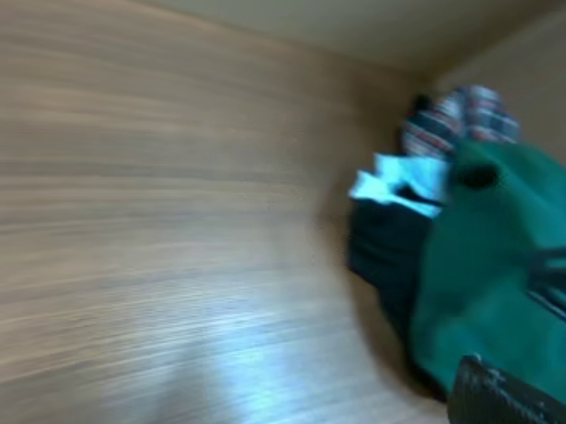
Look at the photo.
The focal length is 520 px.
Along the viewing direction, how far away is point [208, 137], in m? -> roughly 0.547 m
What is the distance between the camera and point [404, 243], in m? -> roughly 0.610 m
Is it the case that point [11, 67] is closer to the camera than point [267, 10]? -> yes
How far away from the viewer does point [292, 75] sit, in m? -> roughly 0.714 m
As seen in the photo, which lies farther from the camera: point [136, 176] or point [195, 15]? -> point [195, 15]
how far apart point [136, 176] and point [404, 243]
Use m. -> roughly 0.314 m
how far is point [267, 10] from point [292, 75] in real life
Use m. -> roughly 0.094 m
